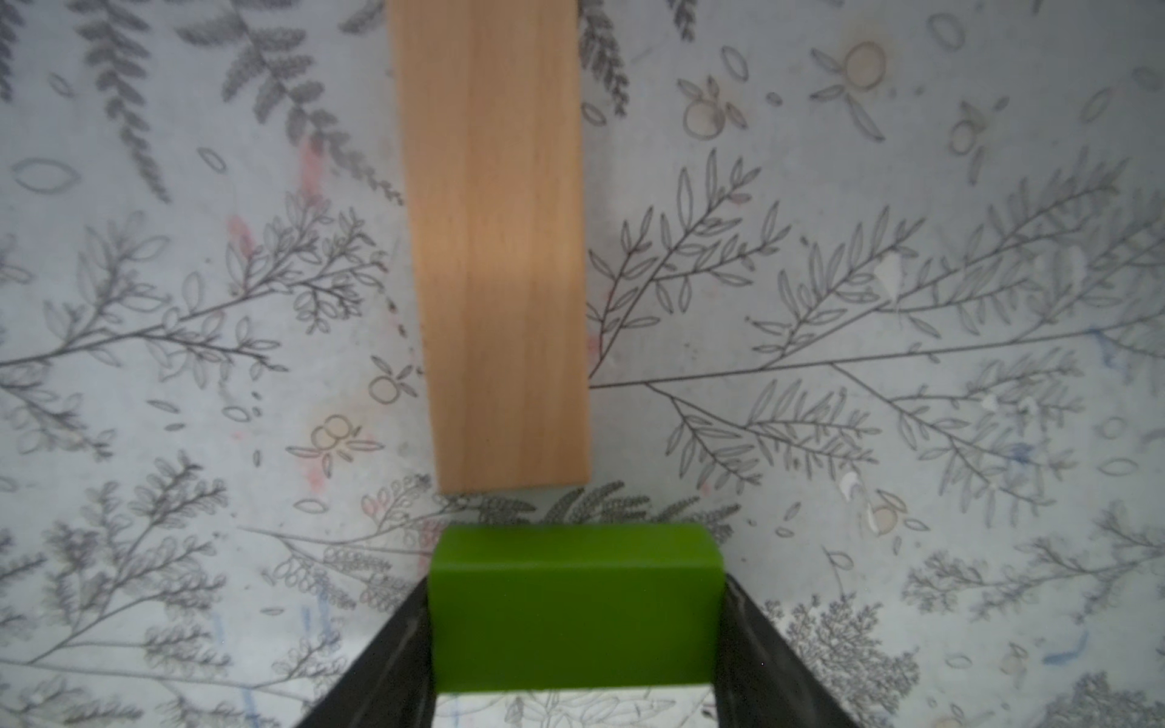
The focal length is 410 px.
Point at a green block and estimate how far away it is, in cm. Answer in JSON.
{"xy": [556, 605], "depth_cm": 8.2}
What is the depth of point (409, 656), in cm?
7.4
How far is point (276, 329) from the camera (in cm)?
8.4
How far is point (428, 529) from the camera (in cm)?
9.4
